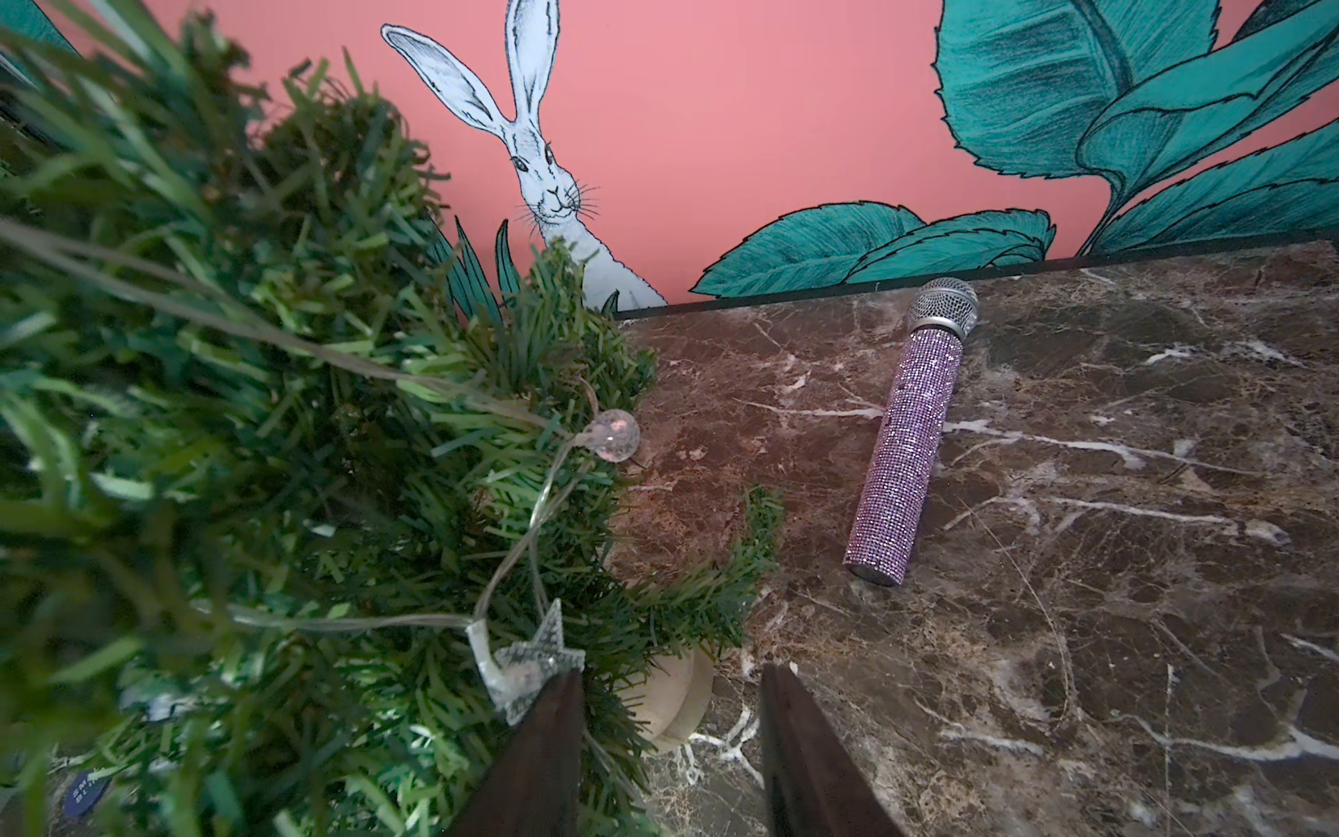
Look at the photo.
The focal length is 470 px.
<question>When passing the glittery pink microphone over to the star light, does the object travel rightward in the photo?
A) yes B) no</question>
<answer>B</answer>
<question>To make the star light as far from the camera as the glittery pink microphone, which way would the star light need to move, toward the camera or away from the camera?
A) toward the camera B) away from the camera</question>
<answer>B</answer>
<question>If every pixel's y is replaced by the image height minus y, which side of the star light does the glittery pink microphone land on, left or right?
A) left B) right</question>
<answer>B</answer>
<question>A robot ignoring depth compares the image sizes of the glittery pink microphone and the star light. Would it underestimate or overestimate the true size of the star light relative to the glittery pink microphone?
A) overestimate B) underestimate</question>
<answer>A</answer>
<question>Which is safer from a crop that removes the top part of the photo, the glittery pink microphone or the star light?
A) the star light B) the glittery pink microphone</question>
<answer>A</answer>
